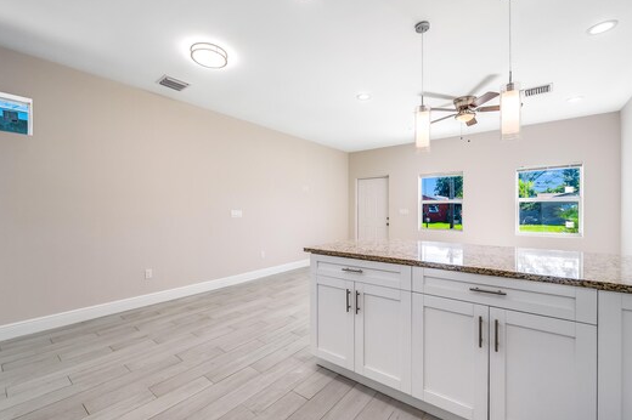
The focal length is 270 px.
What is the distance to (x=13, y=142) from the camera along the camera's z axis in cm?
267

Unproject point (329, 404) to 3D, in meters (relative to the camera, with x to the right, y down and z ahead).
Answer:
(0.10, 1.25, 1.77)

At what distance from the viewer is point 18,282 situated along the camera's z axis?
2729 millimetres

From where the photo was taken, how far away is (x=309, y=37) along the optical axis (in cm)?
231

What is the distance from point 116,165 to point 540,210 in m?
6.49

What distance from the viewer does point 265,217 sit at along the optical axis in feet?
16.5

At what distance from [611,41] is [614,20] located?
1.31ft

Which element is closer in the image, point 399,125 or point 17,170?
point 17,170

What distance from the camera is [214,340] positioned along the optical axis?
8.65 ft

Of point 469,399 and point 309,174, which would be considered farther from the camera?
point 309,174

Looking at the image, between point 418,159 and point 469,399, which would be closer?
point 469,399

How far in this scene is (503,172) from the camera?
4.82m

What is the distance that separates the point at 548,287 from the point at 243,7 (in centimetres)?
257

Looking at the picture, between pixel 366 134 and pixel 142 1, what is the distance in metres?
4.04

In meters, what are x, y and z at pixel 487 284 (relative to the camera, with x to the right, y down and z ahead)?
(0.89, 0.38, 1.37)

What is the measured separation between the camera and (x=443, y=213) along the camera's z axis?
5.67m

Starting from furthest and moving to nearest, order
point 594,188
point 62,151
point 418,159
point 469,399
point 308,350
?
point 418,159
point 594,188
point 62,151
point 308,350
point 469,399

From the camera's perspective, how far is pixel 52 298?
2.91 meters

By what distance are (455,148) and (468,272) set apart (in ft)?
15.2

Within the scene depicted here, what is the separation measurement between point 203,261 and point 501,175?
17.5 ft

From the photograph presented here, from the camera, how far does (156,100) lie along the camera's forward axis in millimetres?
3618

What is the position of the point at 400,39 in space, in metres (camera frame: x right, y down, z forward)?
(0.75, -1.51, 2.32)

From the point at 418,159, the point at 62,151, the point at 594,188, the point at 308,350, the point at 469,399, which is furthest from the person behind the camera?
the point at 418,159
